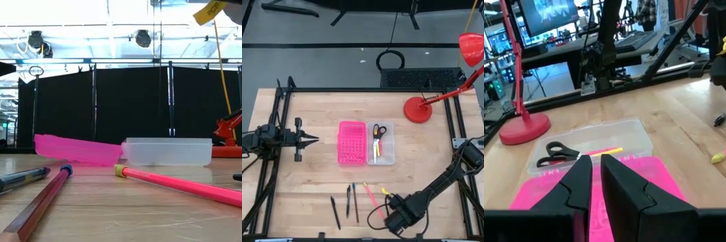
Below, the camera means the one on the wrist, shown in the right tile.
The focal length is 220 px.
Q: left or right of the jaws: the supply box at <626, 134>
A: right
